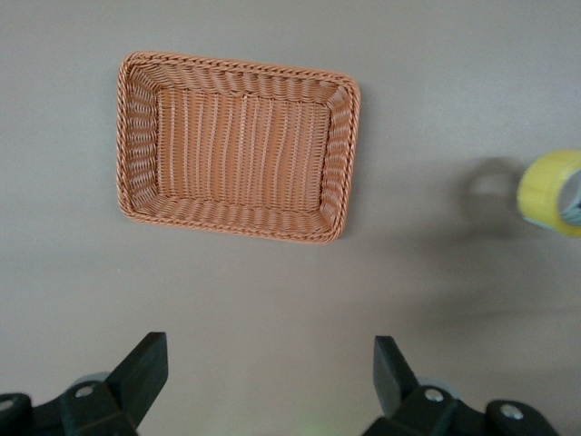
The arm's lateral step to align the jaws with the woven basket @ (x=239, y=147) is 7.7 cm to the left.
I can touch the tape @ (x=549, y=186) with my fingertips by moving 31.5 cm to the right, 8.2 cm up and 25.9 cm forward.
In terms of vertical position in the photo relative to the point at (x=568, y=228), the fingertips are further down.
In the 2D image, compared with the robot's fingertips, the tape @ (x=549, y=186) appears higher.
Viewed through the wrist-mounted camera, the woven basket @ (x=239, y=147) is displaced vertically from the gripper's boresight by 14.6 cm up.
